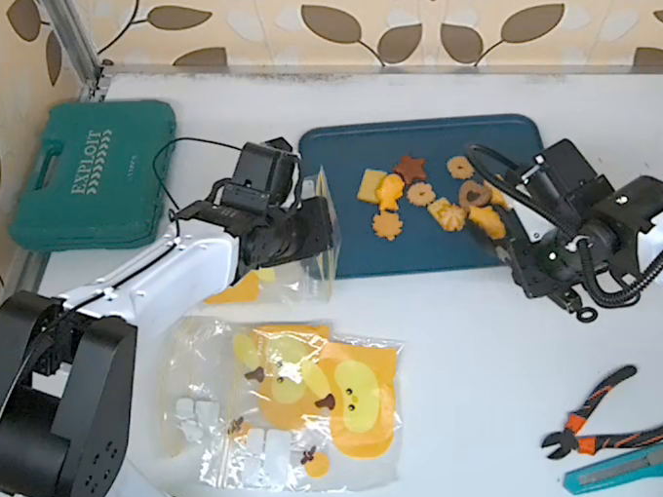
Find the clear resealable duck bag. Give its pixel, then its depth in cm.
(304, 283), 91.2 cm
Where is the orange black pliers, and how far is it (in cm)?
(572, 439), 83.6 cm
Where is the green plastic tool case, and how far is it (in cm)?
(101, 170), 103.6 cm
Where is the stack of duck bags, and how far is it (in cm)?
(276, 406), 85.4 cm
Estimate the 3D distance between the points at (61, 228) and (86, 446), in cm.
59.3
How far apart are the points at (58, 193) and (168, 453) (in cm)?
41.1
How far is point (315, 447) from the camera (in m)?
0.83
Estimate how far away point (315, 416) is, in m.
0.84
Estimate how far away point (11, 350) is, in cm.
46.9
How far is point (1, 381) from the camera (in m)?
0.47
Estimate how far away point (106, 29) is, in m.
1.22
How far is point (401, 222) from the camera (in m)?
1.02
